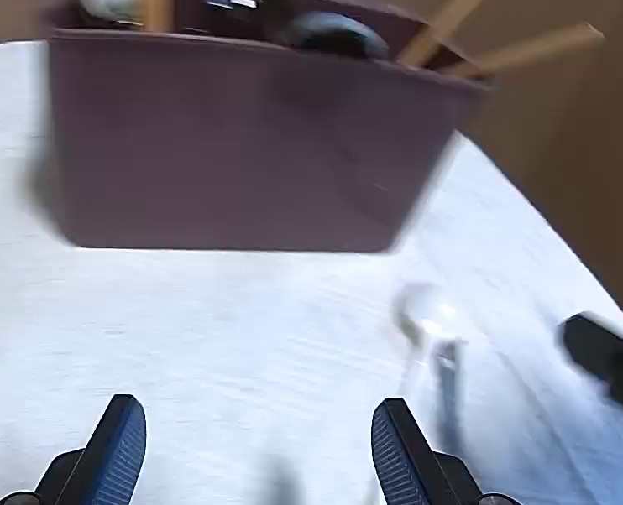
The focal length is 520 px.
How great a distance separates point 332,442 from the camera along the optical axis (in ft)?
0.614

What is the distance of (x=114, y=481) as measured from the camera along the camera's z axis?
0.297ft

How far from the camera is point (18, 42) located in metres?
0.342

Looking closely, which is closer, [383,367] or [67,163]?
[67,163]

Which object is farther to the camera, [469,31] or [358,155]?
[469,31]

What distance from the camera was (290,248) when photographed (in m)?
0.251

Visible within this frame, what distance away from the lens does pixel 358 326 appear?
23.1cm

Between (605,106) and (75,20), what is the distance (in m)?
0.804

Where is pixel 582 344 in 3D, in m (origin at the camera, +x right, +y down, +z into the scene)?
(0.084, 0.027, 0.141)

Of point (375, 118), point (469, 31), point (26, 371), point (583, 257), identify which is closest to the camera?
point (26, 371)

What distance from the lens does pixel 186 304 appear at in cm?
21.3

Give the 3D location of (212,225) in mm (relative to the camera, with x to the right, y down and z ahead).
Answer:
(-44, -12, 227)

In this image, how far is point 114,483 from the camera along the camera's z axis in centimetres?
8.9

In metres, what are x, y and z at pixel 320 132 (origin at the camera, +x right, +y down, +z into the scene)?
(0.004, -0.048, 0.203)

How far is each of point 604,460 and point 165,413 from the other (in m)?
0.210

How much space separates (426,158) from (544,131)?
683mm

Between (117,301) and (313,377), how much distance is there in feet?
0.286

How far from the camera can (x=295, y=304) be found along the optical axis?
231 mm

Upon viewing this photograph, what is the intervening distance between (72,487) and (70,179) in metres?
0.144

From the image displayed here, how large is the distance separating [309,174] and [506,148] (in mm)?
664

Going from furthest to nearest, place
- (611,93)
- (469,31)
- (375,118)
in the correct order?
(611,93) > (469,31) > (375,118)

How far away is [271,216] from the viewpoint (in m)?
0.232
